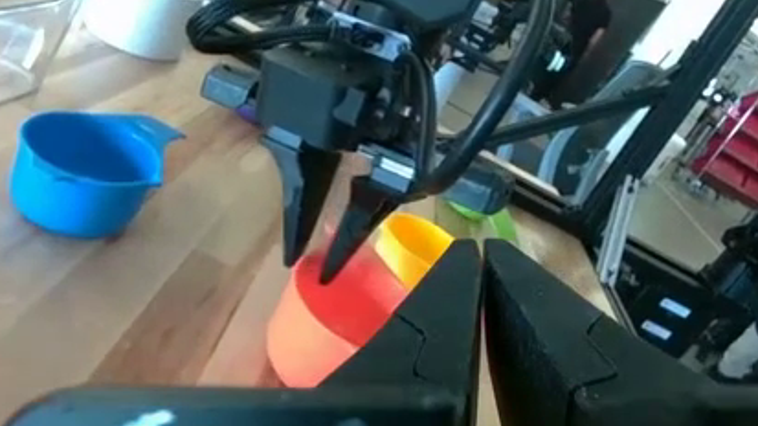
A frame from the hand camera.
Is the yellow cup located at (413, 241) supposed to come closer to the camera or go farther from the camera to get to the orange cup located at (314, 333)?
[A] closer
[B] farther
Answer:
[A] closer
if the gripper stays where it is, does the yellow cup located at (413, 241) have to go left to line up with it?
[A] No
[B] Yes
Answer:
[A] No
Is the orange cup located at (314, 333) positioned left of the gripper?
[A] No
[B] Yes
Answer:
[B] Yes
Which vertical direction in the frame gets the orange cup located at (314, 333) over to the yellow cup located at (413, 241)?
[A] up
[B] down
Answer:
[A] up
